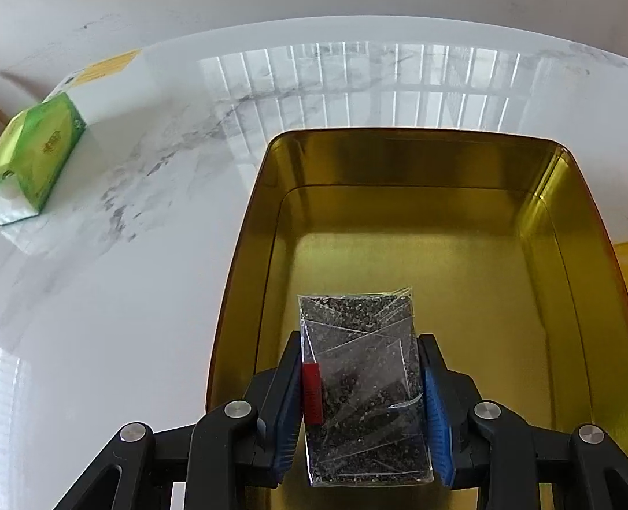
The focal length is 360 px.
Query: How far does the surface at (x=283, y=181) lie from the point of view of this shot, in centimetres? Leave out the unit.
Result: 20.7
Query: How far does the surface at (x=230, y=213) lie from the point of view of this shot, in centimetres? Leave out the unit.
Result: 23.3
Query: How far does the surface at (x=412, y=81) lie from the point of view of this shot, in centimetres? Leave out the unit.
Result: 29.0
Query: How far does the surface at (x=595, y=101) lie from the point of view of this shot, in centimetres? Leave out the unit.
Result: 25.9
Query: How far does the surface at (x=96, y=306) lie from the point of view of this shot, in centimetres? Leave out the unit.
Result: 21.0
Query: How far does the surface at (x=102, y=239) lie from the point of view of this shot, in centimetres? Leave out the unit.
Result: 24.0
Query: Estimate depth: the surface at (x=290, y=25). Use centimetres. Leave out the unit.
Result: 39.2
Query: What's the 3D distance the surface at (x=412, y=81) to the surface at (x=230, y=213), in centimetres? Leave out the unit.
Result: 20.4
